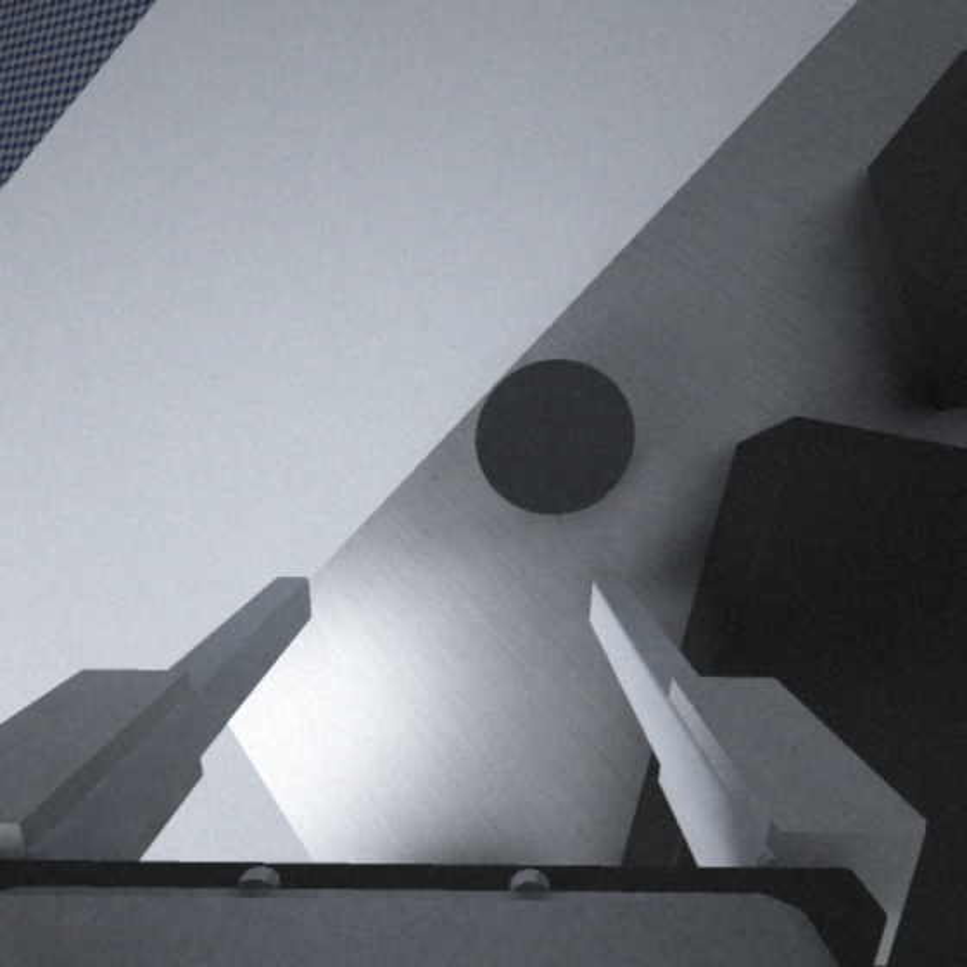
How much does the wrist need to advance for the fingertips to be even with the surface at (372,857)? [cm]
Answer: 0.6 cm
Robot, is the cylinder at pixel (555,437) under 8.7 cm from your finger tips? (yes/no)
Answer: Yes
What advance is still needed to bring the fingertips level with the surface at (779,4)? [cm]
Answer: 6.2 cm
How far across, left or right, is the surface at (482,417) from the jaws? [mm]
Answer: 11 mm right
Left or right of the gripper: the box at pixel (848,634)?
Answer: Right
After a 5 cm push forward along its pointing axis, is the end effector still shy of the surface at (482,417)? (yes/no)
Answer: No
